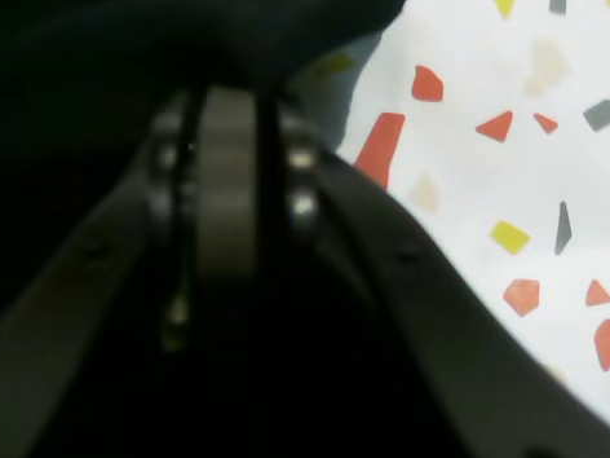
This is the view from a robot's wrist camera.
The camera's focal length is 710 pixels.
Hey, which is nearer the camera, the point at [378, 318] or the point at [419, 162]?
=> The point at [378, 318]
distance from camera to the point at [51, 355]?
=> 2.7in
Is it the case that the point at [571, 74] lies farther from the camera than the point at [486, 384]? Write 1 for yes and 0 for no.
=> 1
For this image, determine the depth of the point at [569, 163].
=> 7.0in
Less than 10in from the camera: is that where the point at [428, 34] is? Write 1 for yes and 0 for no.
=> 1
